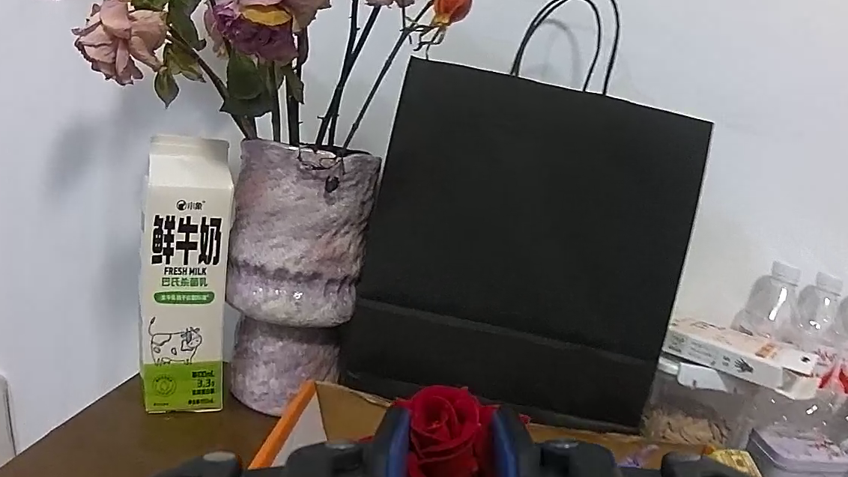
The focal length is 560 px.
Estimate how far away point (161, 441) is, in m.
0.400
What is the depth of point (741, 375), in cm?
43.0
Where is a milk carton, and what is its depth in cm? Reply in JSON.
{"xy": [183, 278], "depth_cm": 42.3}
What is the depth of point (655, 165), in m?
0.416
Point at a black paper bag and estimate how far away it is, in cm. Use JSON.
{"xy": [523, 263], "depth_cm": 44.6}
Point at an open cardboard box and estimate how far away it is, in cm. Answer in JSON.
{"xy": [335, 408], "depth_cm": 41.6}
